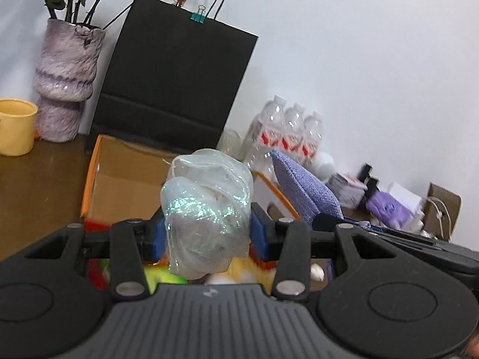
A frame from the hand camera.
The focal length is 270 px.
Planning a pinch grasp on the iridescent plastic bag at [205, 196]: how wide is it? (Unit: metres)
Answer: Approximately 0.040 metres
